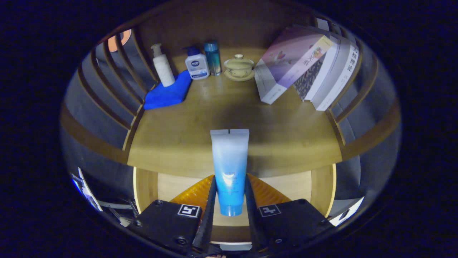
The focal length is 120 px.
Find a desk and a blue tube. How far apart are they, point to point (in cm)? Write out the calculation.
Desk: at (286, 136), depth ≈ 21.0 cm
Blue tube: at (229, 168), depth ≈ 11.5 cm
Gap across the image ≈ 11.5 cm
Depth gap = 21.0 − 11.5 = 9.5 cm
Total distance = √(gap across the image² + depth gap²) = √(11.5² + 9.5²) = 14.9 cm
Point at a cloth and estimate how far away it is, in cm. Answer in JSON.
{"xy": [168, 94], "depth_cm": 26.0}
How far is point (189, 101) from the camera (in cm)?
27.4
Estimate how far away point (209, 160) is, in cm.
19.6
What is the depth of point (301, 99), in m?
0.258
